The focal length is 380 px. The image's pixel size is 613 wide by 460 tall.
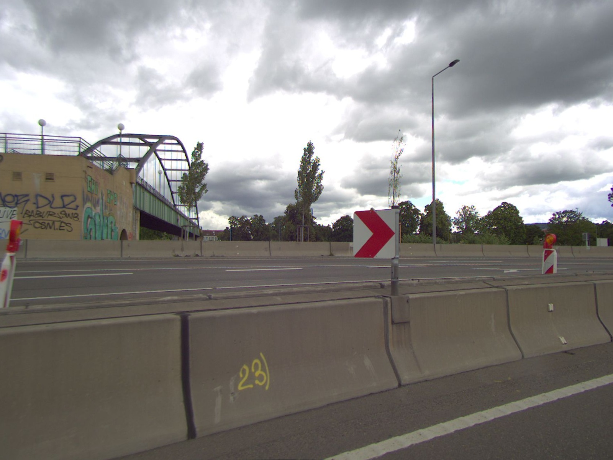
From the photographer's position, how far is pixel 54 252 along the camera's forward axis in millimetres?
14962

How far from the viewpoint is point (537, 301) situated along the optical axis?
5.23m

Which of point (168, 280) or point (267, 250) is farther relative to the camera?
point (267, 250)

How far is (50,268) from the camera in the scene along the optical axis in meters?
11.2

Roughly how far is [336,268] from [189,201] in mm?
11209

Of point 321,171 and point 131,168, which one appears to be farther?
point 131,168

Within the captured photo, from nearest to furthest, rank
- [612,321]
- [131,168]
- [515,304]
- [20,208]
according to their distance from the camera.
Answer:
[515,304]
[612,321]
[20,208]
[131,168]

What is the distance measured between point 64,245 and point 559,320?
55.1ft

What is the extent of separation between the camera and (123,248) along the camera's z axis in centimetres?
1633

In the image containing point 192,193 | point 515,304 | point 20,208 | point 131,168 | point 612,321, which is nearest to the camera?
point 515,304

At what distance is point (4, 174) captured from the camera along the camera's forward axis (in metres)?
16.3

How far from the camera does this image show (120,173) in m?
23.8

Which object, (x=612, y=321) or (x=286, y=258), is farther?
(x=286, y=258)

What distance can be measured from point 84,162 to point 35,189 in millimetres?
2379

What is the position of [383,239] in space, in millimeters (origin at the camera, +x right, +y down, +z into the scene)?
(802, 98, 4020)

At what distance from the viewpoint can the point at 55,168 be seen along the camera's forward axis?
54.9 feet

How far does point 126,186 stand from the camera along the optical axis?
25334 mm

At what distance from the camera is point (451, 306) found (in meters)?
4.39

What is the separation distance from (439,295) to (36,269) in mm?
11817

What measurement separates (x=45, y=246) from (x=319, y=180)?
14.6 metres

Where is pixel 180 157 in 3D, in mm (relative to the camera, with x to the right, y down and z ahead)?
(-24511, -13539, 72116)

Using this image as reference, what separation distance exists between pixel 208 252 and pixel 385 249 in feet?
49.4

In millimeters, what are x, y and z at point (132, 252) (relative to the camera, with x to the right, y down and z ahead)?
(-7725, 975, 16353)
